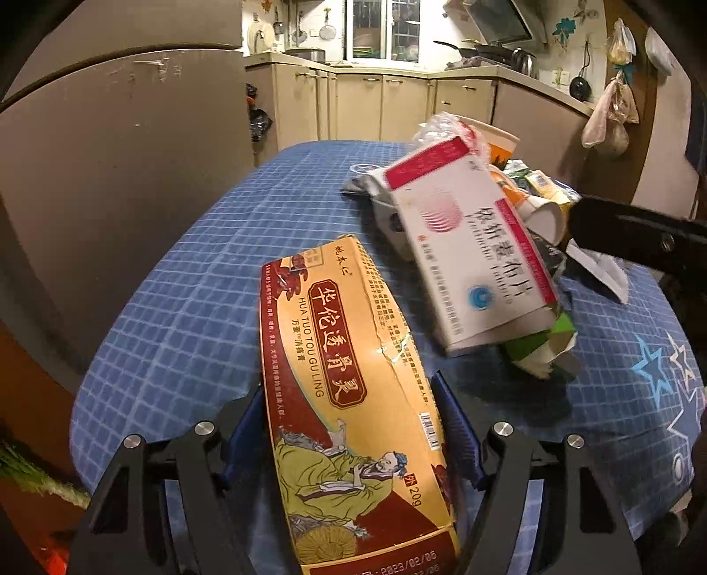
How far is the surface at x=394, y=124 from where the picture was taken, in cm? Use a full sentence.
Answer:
From the lens, the surface at x=394, y=124 is about 202.2 centimetres away.
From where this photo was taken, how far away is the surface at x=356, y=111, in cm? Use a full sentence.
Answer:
From the lens, the surface at x=356, y=111 is about 198.1 centimetres away.
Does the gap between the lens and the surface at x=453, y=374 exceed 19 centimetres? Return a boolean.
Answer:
false
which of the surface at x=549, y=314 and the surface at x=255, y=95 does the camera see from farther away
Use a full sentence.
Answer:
Of the pair the surface at x=549, y=314 and the surface at x=255, y=95, the one farther out is the surface at x=255, y=95.
